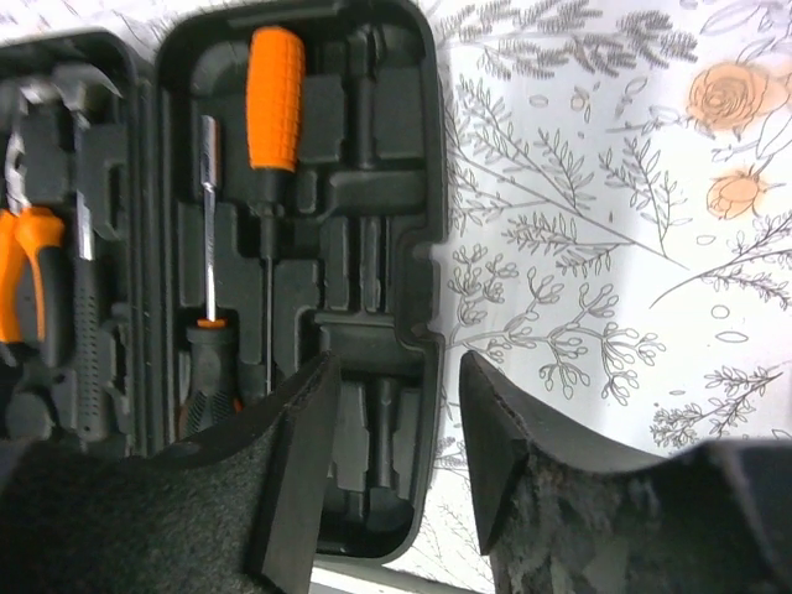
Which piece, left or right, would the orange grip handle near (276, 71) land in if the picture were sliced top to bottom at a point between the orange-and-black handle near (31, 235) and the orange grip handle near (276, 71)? right
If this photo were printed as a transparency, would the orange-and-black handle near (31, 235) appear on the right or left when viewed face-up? left
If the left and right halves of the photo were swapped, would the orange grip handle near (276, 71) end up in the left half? no
